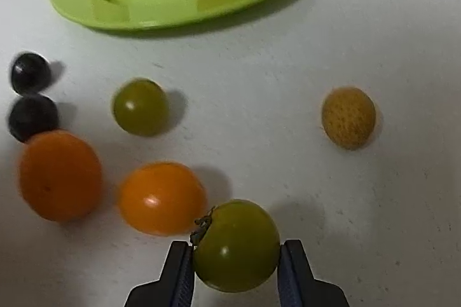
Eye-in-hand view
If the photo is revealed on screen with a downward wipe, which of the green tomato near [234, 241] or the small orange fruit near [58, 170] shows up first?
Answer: The small orange fruit.
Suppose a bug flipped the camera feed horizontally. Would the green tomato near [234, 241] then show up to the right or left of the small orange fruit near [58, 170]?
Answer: Left.
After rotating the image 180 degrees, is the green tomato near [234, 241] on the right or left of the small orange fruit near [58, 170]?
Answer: Left.
